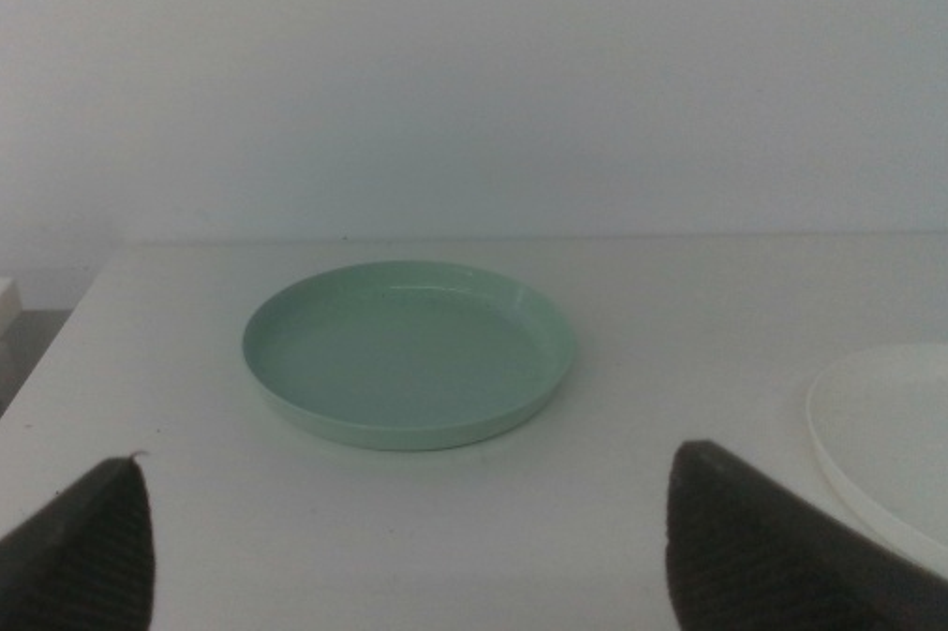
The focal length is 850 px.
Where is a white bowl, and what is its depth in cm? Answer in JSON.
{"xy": [907, 446], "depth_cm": 40.0}
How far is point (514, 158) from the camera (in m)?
0.61
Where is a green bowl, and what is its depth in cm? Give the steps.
Pixel: (405, 352)
Edge pixels: (244, 355), (574, 355)
Size in the image = 574 - 244 = 330 px
Actual size: about 18.0 cm
Depth = focal length * actual size / size in the image = 850 * 18.0 / 330 = 46.4 cm
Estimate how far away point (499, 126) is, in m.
0.60
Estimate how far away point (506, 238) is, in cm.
63.5
